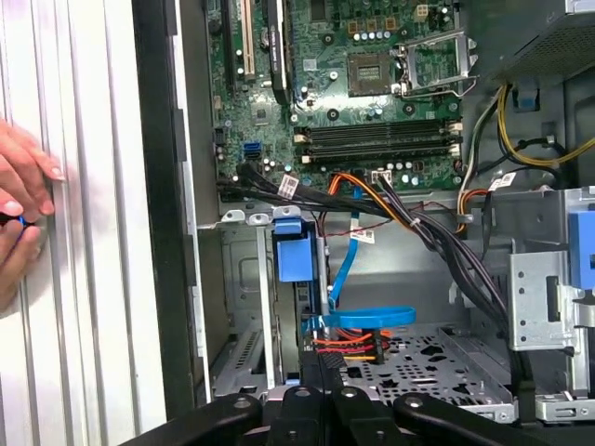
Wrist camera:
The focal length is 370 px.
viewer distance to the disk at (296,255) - 233 millimeters
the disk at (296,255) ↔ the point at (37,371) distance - 371 millimeters
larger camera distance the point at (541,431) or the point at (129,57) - The point at (129,57)
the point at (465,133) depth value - 369 millimeters
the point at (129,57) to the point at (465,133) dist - 361 millimeters
